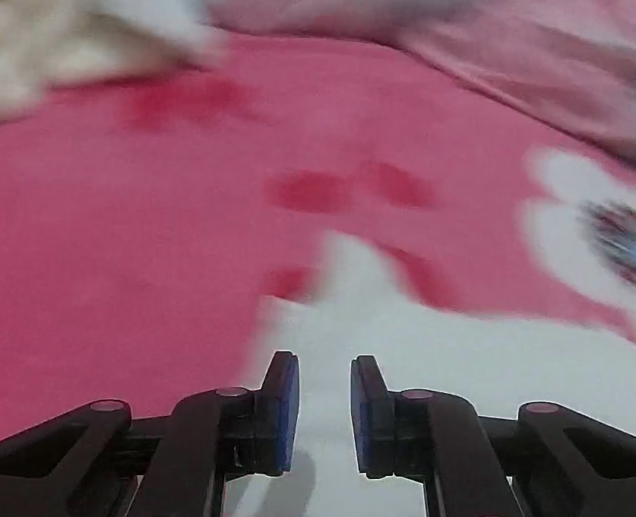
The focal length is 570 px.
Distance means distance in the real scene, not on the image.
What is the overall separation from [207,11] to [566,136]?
36.2 cm

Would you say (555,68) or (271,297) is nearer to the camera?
(271,297)

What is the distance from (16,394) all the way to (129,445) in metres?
0.128

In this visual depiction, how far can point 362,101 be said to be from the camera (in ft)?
1.475

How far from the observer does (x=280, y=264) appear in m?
0.288

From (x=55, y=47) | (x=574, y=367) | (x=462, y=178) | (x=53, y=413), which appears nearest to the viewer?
(x=53, y=413)

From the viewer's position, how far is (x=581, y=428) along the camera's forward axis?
8.8 cm

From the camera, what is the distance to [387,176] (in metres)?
0.387

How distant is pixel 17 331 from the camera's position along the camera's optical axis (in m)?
0.208

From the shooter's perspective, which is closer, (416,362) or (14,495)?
(14,495)

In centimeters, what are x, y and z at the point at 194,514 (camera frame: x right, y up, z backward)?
(-1.6, -3.3, -6.8)

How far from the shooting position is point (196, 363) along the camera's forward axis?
226 millimetres

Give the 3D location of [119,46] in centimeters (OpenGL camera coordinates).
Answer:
(-14.3, 15.0, -37.2)

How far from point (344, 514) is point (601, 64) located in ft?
1.705

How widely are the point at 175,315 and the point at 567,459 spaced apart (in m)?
0.192

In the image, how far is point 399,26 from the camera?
537 millimetres

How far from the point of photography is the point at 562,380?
25.6cm

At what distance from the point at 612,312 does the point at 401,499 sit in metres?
0.232

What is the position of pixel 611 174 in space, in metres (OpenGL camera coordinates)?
(0.283, 0.079, -0.497)

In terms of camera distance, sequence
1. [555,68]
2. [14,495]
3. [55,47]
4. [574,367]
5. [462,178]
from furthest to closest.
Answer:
[555,68]
[462,178]
[55,47]
[574,367]
[14,495]

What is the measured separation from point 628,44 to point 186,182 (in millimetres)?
471

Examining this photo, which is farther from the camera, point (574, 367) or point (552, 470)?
point (574, 367)

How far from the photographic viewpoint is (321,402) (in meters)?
0.212
